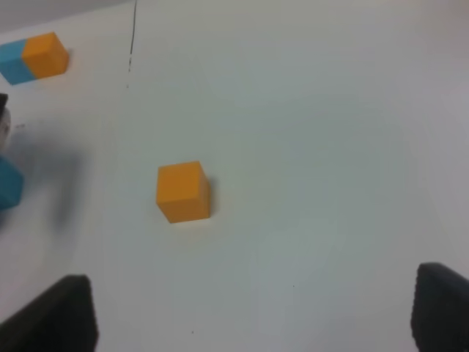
- required lateral move for the orange cube at [183, 186]: Left.
- jaw tip to the blue cube at [12, 180] distance: 35.9 centimetres.
- tool tip to the orange cube at [183, 186] along axis: 22.1 centimetres.
